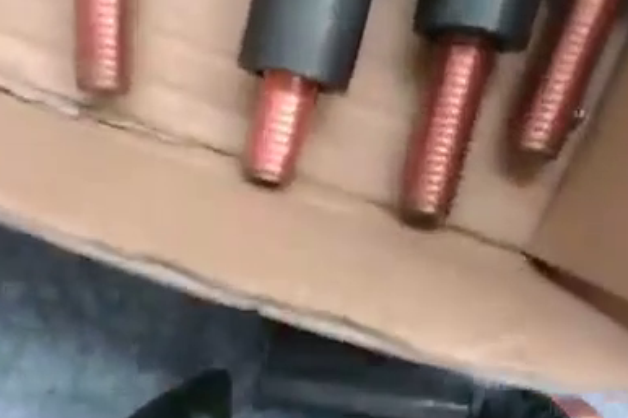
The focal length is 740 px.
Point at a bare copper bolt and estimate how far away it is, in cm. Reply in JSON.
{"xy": [287, 104], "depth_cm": 10.9}
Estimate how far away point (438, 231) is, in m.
0.123
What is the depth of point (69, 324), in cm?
13.4
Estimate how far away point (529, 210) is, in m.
0.123
